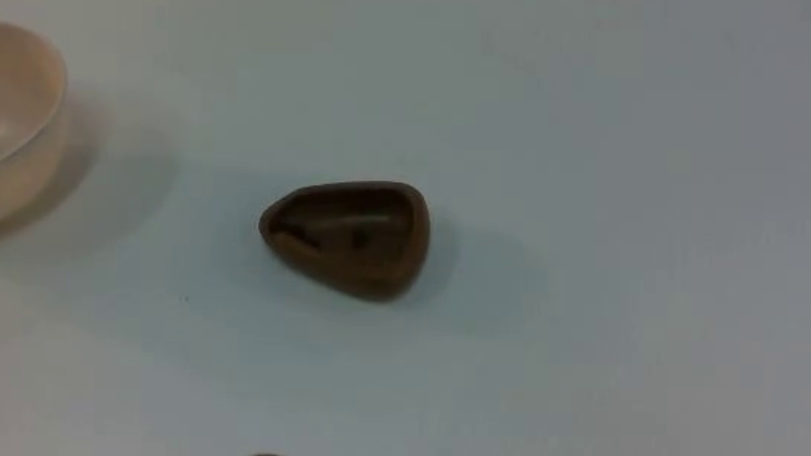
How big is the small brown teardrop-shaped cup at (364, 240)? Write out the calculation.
Physical size ≈ 9.0 cm
Edge pixels: (265, 240), (427, 240)
Apparent size = 427 - 265 = 162 px
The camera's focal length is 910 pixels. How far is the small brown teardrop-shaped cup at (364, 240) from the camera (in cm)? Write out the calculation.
Depth = focal length × physical size / apparent size = 910 × 9.0 / 162 = 50.6 cm
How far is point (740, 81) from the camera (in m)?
0.597
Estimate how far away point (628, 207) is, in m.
0.528
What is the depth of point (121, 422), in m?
0.449
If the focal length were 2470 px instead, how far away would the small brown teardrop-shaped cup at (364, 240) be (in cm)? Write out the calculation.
Depth = focal length × physical size / apparent size = 2470 × 9.0 / 162 = 137.2 cm
